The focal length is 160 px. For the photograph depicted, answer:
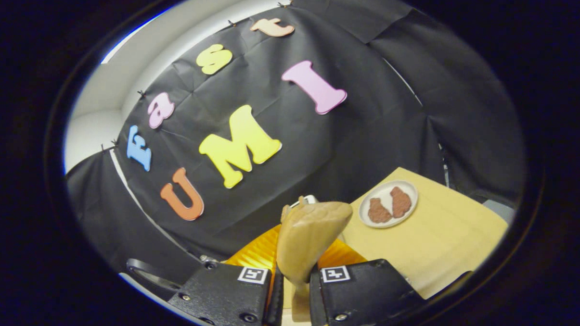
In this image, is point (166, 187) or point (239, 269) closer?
point (239, 269)

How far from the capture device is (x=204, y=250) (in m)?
0.74

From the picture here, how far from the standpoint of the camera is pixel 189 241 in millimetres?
730

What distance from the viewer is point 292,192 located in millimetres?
695

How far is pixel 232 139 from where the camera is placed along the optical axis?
70.6 cm

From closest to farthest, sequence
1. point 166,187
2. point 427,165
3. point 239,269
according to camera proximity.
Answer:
point 239,269 → point 427,165 → point 166,187

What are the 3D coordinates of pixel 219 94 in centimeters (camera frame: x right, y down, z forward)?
(-36.6, -39.9, 67.3)

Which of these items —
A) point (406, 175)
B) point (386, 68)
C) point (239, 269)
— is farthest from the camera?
point (386, 68)

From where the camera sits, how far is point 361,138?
63.7 cm

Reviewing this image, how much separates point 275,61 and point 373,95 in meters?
0.52

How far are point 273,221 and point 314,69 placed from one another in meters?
0.85

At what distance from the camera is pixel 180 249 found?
71.4 cm

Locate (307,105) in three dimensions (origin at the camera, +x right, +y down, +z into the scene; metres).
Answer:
(0.077, -0.288, 0.643)

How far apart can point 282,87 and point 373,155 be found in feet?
1.81

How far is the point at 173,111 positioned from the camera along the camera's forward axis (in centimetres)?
67.8

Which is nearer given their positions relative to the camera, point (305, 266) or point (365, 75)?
point (305, 266)

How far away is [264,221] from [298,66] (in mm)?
879

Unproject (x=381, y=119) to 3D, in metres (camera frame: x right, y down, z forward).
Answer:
(0.426, -0.235, 0.608)

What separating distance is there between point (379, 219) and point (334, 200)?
1.060 ft

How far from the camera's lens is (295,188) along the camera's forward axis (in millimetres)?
692

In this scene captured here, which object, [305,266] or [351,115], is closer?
[305,266]

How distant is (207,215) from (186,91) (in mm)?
822

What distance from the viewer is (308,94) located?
0.64 meters
